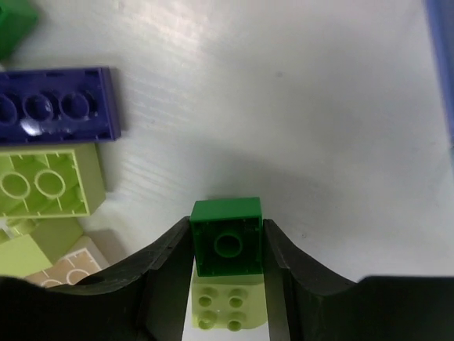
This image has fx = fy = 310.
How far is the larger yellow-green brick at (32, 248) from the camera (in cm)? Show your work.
True size ~ 2.5 cm
Edges: (32, 219), (33, 273)
Apparent size = sqrt((33 - 32)**2 + (273 - 219)**2) = 54 px
Distance = focal length * true size / apparent size = 310 * 2.5 / 54 = 14.4 cm
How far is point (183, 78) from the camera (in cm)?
13.8
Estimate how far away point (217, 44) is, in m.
0.13
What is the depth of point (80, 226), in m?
0.17
